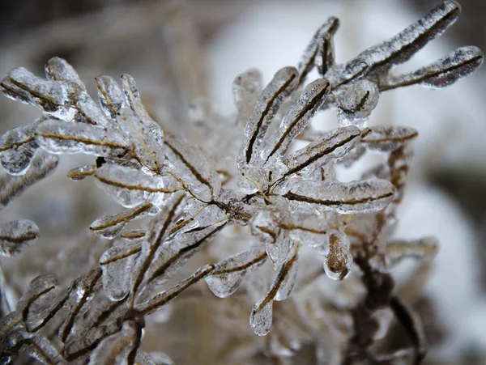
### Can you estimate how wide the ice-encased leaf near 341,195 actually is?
0.5 centimeters

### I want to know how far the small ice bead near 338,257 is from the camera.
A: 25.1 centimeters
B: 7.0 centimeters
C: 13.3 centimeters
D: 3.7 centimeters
C

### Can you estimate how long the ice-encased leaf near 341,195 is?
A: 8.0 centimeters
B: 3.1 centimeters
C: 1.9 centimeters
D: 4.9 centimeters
C

